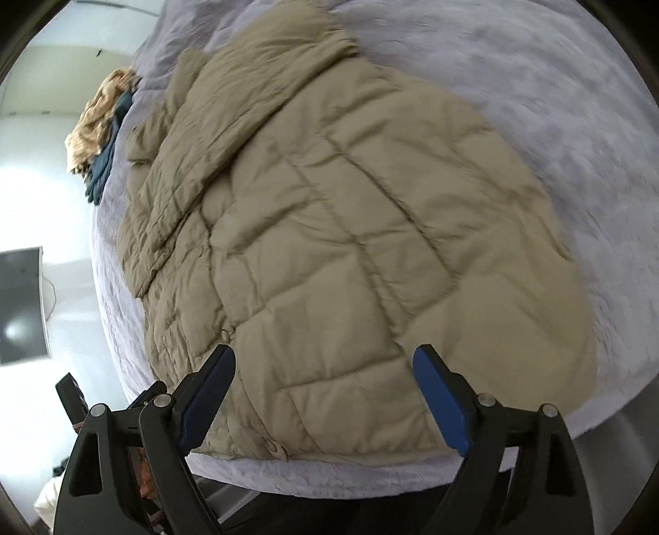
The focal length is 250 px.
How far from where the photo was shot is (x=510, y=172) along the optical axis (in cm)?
11.3

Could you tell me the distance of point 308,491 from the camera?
0.802 feet

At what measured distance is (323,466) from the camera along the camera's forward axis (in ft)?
0.721

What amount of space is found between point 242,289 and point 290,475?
0.238m

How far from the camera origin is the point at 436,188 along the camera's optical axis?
13.9 centimetres

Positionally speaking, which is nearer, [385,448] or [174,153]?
[385,448]

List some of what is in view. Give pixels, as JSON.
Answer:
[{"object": "bed", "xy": [556, 103]}]

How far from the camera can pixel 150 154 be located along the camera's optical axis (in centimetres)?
29.8

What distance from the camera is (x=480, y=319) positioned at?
0.126 metres

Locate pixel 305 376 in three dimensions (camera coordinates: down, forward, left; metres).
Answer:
(0.072, 0.184, 0.013)

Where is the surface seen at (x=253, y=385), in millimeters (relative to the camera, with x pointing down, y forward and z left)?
(97, 220, 66)

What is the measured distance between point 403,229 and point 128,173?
1.867 feet

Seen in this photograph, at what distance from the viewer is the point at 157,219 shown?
0.310 metres

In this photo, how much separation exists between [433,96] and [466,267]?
0.125 meters

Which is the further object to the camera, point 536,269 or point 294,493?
point 294,493

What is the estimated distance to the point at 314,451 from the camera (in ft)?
0.624

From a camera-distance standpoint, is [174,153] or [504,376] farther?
[174,153]

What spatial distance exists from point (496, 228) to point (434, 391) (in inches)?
4.04
